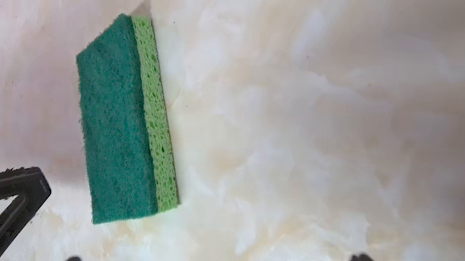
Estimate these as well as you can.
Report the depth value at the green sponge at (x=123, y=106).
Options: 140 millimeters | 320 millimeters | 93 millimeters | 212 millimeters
212 millimeters
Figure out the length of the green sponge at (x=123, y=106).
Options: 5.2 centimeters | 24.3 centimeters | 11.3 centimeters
11.3 centimeters
